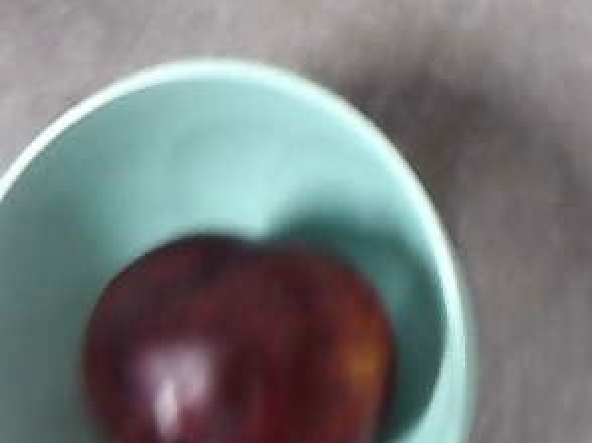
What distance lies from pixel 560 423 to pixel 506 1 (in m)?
0.102

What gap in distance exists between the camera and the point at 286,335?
177mm

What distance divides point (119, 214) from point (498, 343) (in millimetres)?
93

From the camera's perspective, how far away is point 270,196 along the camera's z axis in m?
0.217

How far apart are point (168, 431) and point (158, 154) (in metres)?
0.063

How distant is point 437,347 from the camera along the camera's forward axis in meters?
0.201

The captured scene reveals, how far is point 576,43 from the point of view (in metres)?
0.209

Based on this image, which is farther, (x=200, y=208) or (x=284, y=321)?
(x=200, y=208)

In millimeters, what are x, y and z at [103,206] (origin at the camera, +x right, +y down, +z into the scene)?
(-43, -3, 213)

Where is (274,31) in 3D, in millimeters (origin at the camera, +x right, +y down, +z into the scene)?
(-5, -51, 248)

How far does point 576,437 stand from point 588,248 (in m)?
0.043

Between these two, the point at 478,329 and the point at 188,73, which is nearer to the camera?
the point at 188,73

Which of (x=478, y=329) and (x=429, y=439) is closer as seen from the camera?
(x=429, y=439)

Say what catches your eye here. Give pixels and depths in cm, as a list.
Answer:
- bowl [3,297]: 20.9 cm
- plum [238,363]: 17.3 cm

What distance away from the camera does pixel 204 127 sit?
0.201 metres

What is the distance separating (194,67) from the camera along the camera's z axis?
0.186m

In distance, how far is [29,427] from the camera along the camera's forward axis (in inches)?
8.34

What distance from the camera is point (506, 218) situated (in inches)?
8.29
